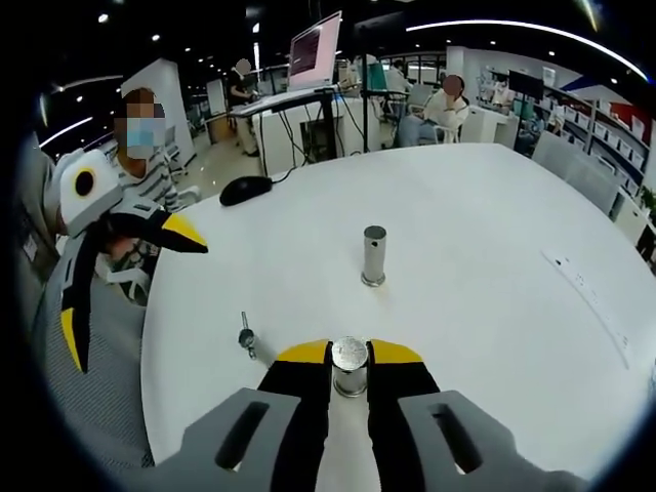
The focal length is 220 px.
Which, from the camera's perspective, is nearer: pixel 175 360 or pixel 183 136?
pixel 175 360

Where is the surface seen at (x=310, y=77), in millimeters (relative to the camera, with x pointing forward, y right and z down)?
(492, -95, -502)

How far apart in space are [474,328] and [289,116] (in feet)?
6.337

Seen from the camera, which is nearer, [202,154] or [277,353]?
[277,353]

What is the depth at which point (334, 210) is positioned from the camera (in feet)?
1.074

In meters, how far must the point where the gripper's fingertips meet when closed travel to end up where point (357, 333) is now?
0.060

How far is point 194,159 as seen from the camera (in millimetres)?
3527

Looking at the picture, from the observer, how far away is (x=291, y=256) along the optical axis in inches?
10.22

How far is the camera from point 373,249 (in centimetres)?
18.6

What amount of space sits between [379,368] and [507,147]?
13.372ft

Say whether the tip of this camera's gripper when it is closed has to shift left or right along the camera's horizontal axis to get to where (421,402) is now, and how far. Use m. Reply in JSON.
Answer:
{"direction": "right", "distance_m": 0.020}

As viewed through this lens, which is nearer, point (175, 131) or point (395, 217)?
point (395, 217)

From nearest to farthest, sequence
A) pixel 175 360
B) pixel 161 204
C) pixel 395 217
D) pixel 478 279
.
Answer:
pixel 175 360 → pixel 478 279 → pixel 395 217 → pixel 161 204

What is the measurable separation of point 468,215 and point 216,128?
518.9cm

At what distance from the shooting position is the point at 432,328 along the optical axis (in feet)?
0.586

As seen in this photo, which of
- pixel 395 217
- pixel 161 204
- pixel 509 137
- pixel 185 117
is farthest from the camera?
pixel 185 117

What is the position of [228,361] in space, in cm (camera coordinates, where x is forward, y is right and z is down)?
(16.2, -10.7, 10.8)

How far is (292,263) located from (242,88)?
11.232ft

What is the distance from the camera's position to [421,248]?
255 mm

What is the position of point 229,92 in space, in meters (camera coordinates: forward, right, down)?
(2.253, -1.662, -2.264)

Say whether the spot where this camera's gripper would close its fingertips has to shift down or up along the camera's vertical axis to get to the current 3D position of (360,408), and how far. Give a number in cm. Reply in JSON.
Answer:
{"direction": "down", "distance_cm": 6.3}

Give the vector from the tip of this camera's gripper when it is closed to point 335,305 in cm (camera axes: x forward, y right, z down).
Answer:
(8.0, -1.0, -0.4)

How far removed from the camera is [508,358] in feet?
0.456

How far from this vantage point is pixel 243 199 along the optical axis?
14.61 inches

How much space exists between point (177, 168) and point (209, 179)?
54.10 inches

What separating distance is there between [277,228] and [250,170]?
8.377ft

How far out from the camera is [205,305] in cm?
20.8
